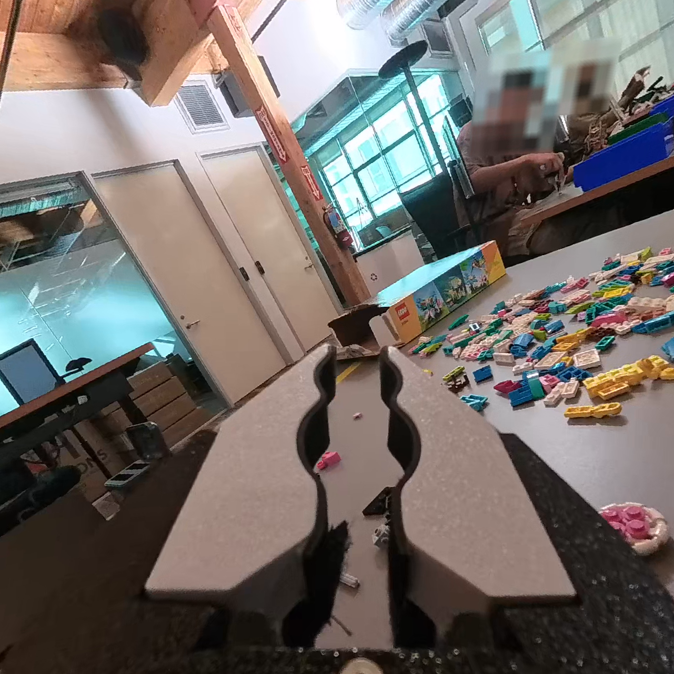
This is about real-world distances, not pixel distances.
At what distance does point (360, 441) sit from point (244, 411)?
0.292 metres

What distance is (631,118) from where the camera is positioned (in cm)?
300.7

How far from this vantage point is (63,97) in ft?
13.265

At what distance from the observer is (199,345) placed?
14.219 ft

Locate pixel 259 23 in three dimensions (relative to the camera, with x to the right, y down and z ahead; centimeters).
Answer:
(-79.9, -325.2, 510.7)

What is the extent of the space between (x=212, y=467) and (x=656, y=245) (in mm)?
593

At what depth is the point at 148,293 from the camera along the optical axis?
4.184m

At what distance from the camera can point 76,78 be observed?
4055 millimetres

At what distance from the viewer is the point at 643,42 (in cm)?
504.7

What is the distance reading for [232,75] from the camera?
16.906 feet

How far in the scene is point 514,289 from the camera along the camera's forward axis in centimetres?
62.2

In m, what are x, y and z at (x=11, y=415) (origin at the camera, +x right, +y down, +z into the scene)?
(-1.020, 0.269, 1.365)

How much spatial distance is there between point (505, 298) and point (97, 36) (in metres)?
5.024

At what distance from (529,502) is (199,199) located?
16.592ft

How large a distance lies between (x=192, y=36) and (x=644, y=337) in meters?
4.558

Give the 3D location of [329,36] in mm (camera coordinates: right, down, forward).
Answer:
(-53, -2941, 4751)

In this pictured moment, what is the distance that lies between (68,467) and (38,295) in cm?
221.0

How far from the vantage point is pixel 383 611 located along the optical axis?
0.184 m
